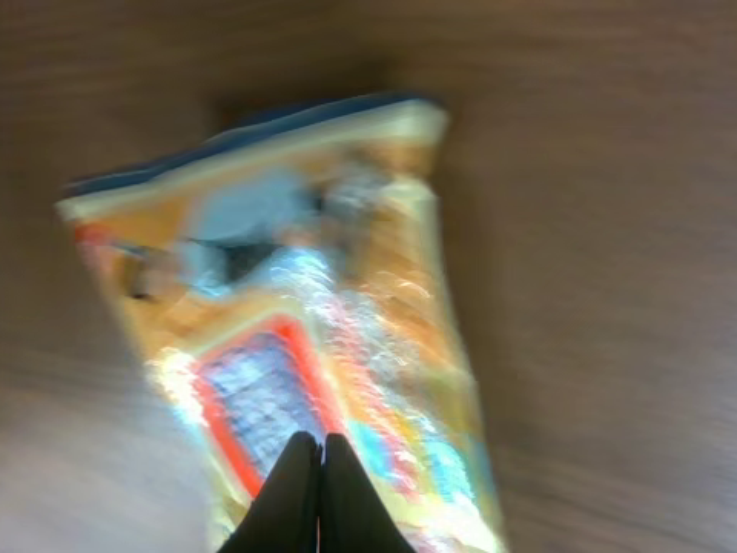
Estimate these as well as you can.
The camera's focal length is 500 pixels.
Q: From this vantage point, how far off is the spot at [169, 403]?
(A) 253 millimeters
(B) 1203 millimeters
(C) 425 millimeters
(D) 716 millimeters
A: (A) 253 millimeters
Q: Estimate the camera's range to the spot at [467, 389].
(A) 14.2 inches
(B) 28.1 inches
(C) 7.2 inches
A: (C) 7.2 inches
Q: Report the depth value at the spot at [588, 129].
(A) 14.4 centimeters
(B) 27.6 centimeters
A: (A) 14.4 centimeters
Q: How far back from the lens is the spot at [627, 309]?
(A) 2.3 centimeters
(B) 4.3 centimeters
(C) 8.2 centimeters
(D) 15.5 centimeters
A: (D) 15.5 centimeters
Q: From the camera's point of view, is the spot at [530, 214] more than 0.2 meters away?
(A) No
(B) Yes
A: (A) No
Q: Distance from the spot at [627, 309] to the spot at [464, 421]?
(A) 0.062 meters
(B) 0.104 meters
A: (A) 0.062 meters
